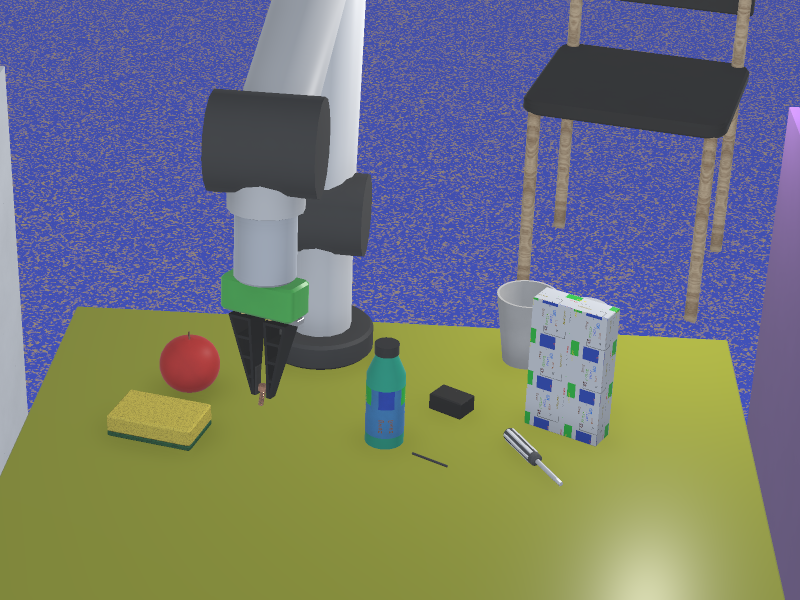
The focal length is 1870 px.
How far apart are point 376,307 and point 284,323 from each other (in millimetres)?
2108

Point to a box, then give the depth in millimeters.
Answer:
[571, 365], 2268 millimeters

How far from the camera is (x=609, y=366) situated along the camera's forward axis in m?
2.262

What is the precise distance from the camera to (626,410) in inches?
93.58

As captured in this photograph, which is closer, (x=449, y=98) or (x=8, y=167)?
(x=8, y=167)

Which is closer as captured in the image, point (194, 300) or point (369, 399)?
point (369, 399)

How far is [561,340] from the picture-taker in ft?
7.422

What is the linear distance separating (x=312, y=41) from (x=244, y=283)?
280mm

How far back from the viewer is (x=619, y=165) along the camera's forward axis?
489.0 centimetres

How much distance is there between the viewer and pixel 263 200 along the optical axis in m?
1.938

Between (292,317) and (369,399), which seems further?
(369,399)

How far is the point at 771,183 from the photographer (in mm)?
4815

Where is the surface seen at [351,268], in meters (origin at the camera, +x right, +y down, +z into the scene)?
(-0.063, -0.041, 2.447)

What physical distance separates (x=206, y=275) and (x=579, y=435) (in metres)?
2.053

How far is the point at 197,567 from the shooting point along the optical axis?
6.698 ft

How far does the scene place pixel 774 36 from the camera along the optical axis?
5872 millimetres

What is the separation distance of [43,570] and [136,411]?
0.305 metres

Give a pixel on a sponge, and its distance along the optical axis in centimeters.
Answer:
[159, 420], 226.3 centimeters

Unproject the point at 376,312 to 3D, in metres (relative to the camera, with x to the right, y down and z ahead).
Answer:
(-0.051, 0.027, 4.097)
